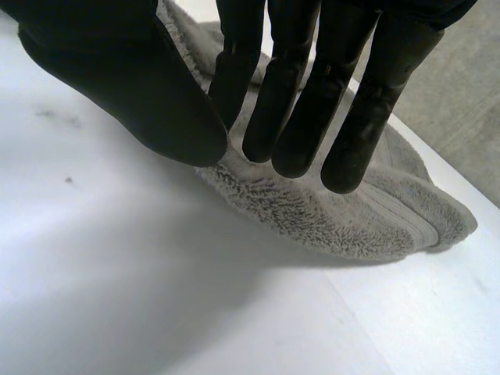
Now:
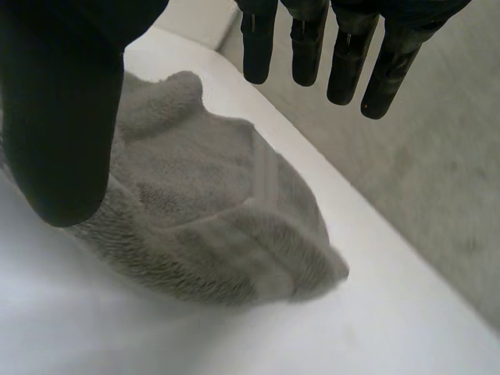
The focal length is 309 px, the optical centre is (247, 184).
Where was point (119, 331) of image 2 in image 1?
[325, 266]
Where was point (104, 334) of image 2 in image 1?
[317, 267]
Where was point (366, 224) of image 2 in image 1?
[456, 186]
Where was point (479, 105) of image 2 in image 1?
out of view
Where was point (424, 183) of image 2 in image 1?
out of view
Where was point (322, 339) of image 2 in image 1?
[459, 283]
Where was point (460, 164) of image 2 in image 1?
out of view
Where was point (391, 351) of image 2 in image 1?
out of view
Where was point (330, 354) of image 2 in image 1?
[469, 295]
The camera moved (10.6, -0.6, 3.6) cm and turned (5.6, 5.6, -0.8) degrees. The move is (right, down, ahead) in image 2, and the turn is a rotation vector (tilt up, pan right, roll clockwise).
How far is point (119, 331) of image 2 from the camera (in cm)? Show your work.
Same point in image 1: (325, 266)
Lens distortion: small
With the camera's turn undone = (325, 266) rotated by (-5.6, -5.6, 0.8) degrees = (294, 298)
Disparity in x = 294 - 119 = 175 px
Pixels from centre = 294 - 247 = 47 px
Depth = (focal length * move right - pixels from centre * move ahead) / disparity = (309 * 10.6 - 47 * 3.6) / 175 = (3275.4 - 169.2) / 175 = 3106.2 / 175 = 17.7 cm
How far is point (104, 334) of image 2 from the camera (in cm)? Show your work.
Same point in image 1: (317, 267)
Lens distortion: small
With the camera's turn undone = (317, 267) rotated by (-5.6, -5.6, 0.8) degrees = (286, 299)
Disparity in x = 286 - 104 = 182 px
Pixels from centre = 286 - 247 = 39 px
Depth = (focal length * move right - pixels from centre * move ahead) / disparity = (309 * 10.6 - 39 * 3.6) / 182 = (3275.4 - 140.4) / 182 = 3135 / 182 = 17.2 cm
